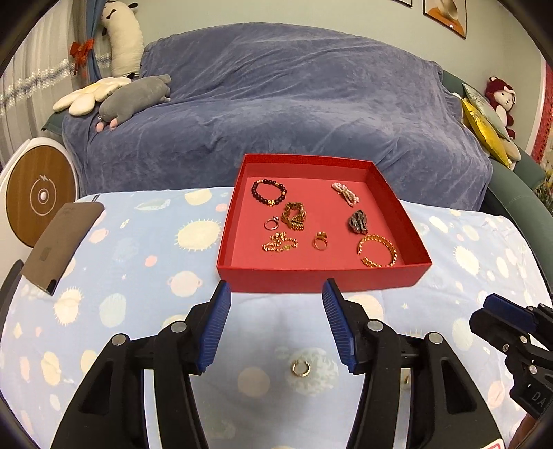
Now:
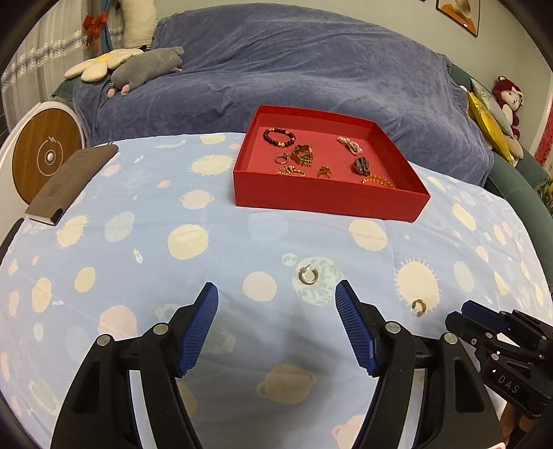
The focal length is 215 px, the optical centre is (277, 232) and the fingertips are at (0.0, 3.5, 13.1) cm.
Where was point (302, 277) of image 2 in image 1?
[294, 369]
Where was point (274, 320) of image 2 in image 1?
[269, 412]
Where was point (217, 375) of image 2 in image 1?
out of view
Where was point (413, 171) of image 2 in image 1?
[414, 230]
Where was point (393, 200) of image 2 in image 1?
[391, 275]
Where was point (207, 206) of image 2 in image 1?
[196, 293]
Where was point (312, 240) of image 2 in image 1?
[305, 328]
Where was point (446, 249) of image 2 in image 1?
[446, 309]
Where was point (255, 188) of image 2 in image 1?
[242, 279]
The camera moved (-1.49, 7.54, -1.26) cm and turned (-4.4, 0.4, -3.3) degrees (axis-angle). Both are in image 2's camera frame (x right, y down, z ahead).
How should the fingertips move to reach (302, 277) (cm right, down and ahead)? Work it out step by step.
In image 1: (294, 369)
Lens distortion: too large to triangulate
Depth ≈ 19.2 cm
Right of the camera = (x - centre x) · depth / focal length = (302 - 277) · 19.2 / 215 = 2.2 cm
Down from the camera = (y - centre y) · depth / focal length = (277 - 232) · 19.2 / 215 = 4.0 cm
Offset = (right, down, depth) - fingertips = (2.2, 4.0, 19.2) - (0.0, 3.5, 13.1) = (2.2, 0.5, 6.1) cm
If I closed now, would that point be between the fingertips? no
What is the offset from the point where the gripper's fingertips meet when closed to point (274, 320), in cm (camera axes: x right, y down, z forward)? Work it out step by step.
In image 1: (269, 412)
Lens distortion: too large to triangulate
Depth ≈ 16.5 cm
Right of the camera ≈ -0.2 cm
Down from the camera ≈ 7.2 cm
Offset = (right, down, depth) - fingertips = (-0.2, 7.2, 16.5) - (0.0, 3.5, 13.1) = (-0.2, 3.7, 3.4) cm
If I closed now, would that point be between the fingertips? no
